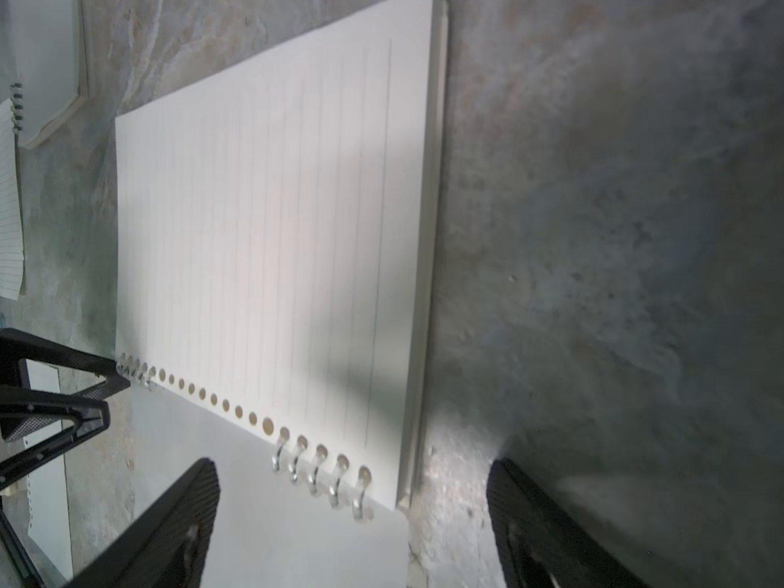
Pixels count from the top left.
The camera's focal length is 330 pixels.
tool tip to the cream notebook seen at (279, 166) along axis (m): 0.08
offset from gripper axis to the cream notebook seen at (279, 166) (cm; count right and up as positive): -3, 7
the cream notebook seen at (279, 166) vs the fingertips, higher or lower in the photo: higher
